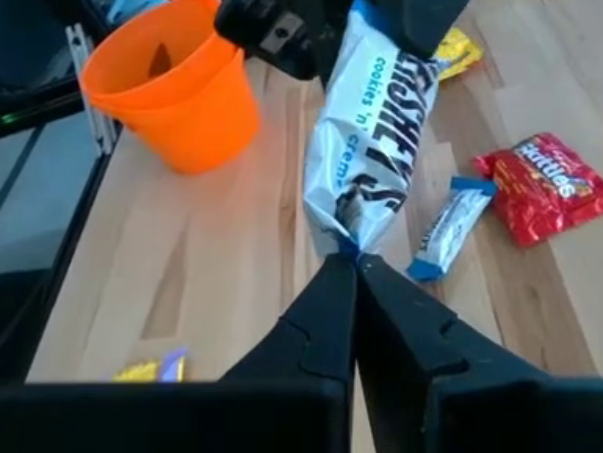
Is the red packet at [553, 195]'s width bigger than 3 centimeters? Yes
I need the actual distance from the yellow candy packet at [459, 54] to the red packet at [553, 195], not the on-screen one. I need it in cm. 18.5
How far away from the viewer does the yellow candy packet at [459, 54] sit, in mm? 468
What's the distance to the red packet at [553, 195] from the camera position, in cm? 33.7
